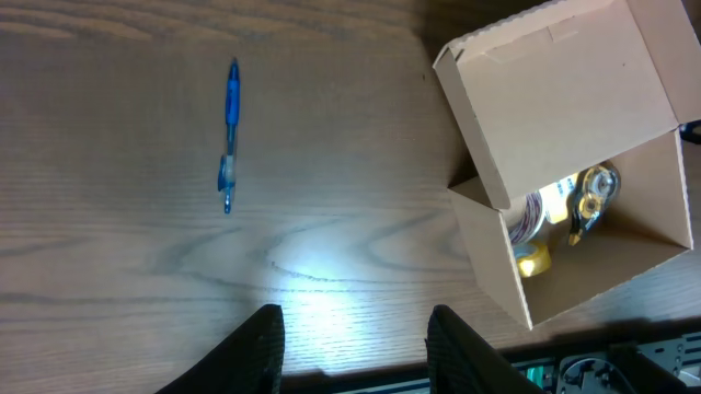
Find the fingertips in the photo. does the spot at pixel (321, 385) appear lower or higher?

Lower

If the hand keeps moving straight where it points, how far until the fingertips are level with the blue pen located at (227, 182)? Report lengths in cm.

Approx. 24.8 cm

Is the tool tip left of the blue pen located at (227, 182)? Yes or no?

No

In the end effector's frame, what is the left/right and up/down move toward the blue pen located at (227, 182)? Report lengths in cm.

12.3 cm left, 6.8 cm down

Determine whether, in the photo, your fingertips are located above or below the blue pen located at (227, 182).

Below

